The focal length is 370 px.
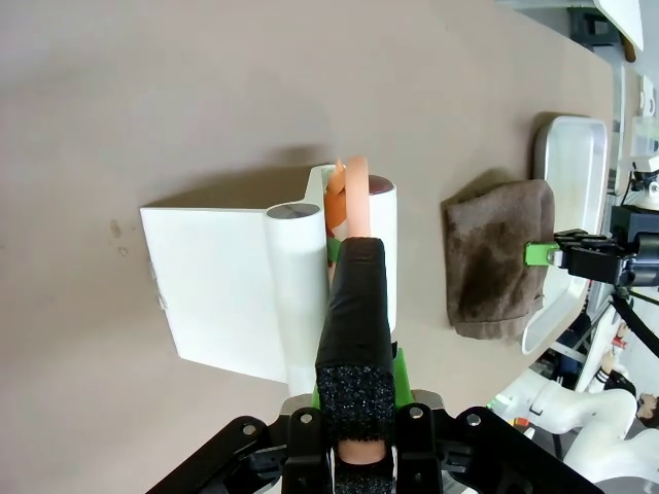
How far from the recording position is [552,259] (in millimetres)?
335

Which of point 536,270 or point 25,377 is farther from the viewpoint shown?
point 536,270

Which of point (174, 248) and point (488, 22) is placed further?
point (488, 22)

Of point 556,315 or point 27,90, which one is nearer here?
point 27,90

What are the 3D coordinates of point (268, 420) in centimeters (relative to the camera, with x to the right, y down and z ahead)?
(-5.2, 14.3, 29.4)

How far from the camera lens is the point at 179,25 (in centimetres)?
17.1

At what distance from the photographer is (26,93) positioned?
5.31 inches

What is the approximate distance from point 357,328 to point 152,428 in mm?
219

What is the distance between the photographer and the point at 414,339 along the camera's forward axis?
374 mm

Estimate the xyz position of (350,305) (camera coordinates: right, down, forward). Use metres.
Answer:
(0.007, 0.016, 0.115)

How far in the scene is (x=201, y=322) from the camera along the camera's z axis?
0.678 feet

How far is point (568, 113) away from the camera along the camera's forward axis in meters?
0.45

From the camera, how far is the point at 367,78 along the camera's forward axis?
9.85 inches

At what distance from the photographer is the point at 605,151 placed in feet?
1.76

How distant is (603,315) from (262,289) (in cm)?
202.6

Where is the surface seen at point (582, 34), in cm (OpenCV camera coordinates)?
(199.4, -172.4, 209.3)

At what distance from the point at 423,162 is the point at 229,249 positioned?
7.77 inches

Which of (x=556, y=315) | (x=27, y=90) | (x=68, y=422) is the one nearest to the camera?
(x=27, y=90)

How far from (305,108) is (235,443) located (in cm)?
20.5

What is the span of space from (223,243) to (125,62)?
0.12 metres

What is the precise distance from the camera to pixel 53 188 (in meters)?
0.16

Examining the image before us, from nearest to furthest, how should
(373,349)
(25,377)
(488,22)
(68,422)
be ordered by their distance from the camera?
(373,349) → (25,377) → (68,422) → (488,22)

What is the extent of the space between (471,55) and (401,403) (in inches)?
12.90
